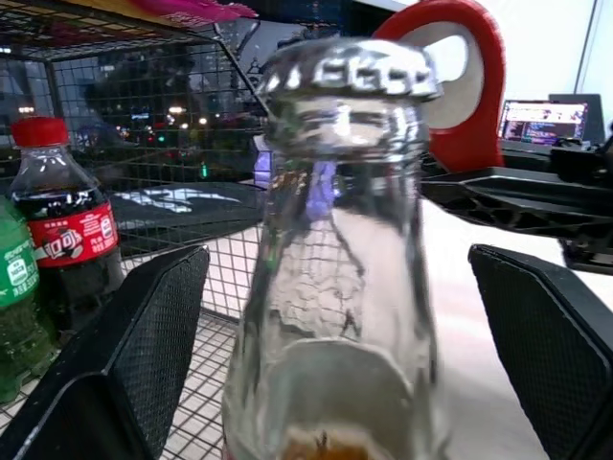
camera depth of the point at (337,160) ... 0.076 m.
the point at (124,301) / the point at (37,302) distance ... 0.214 m.
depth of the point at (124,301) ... 0.068 m.
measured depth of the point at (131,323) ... 0.062 m.
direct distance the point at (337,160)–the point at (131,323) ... 0.048 m.
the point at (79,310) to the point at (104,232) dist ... 0.058 m.
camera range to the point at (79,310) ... 0.263 m.
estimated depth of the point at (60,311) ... 0.256 m.
